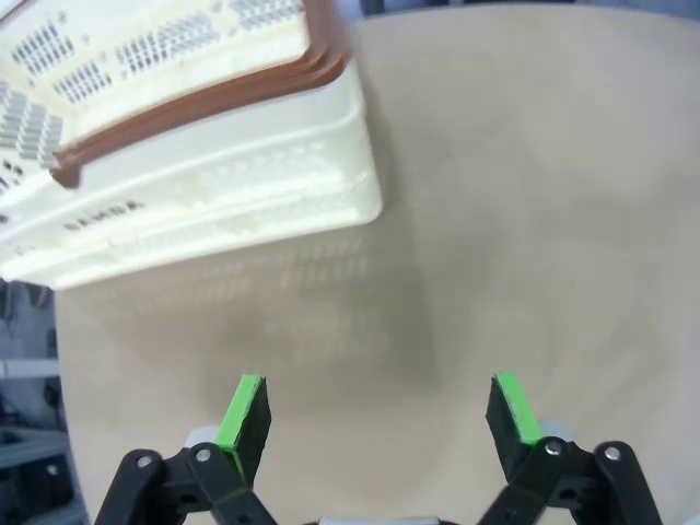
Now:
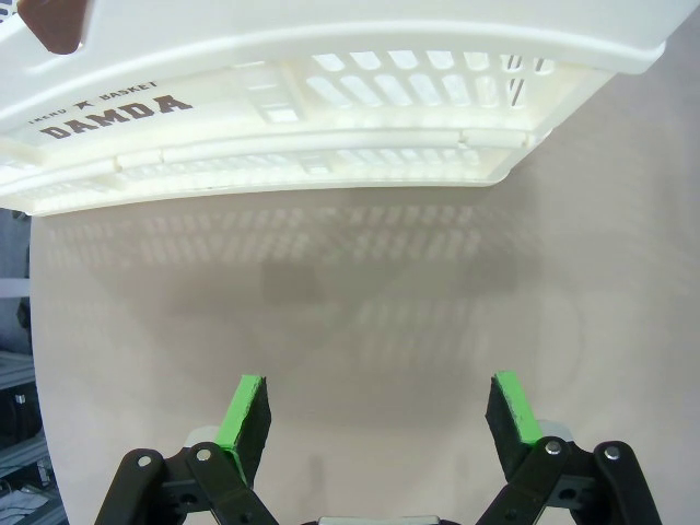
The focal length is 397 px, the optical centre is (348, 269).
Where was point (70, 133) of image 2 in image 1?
[79, 227]
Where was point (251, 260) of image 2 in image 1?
[211, 302]
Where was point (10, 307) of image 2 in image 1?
[37, 388]
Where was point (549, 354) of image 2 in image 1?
[442, 342]
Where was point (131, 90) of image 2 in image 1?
[112, 200]
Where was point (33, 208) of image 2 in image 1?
[56, 283]
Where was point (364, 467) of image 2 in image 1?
[310, 449]
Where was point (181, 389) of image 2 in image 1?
[173, 404]
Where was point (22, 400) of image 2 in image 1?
[54, 471]
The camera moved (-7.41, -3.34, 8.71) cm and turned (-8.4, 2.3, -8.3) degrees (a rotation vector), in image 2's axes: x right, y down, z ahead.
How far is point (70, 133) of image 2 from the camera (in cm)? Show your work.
Same point in image 1: (79, 227)
Lens distortion: too large to triangulate
Depth ≈ 13.6 cm
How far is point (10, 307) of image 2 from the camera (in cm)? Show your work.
Same point in image 1: (37, 388)
Lens distortion: too large to triangulate
Depth ≈ 126.2 cm
